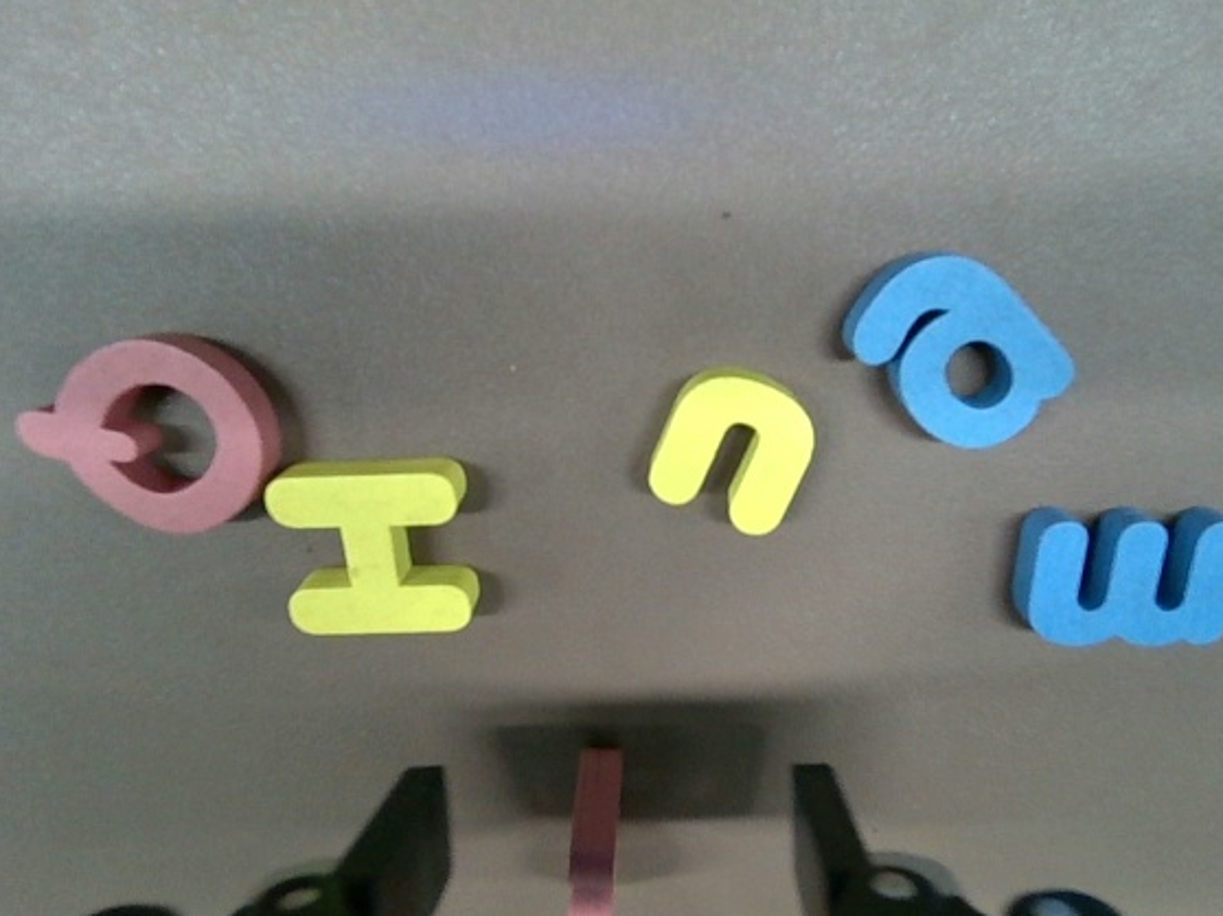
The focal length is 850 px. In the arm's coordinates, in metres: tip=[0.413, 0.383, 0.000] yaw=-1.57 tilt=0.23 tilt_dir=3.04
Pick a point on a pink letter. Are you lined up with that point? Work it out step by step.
Pink letter: at (592, 842)
Where the gripper would land: (619, 796)
Gap right in the picture ≈ -0.004 m
Gap up in the picture ≈ 0.001 m
Picture right, in the arm's axes = (cos(yaw), sin(yaw)) = (cos(-1.57), sin(-1.57)) = (0.001, -1.000)
Picture up, in the arm's axes = (-sin(yaw), cos(yaw)) = (1.000, 0.001)
Move = gap right * picture right + gap up * picture up = -0.004 * (0.001, -1.000) + 0.001 * (1.000, 0.001) = (0.001, 0.004) m
Target = tip + move = (0.413, 0.383) + (0.001, 0.004) = (0.414, 0.387) m
Distance to move = sqrt(0.001^2 + 0.004^2) = 0.004 m
Lined up (within 0.02 m)? 0.004 < 0.02, so yes
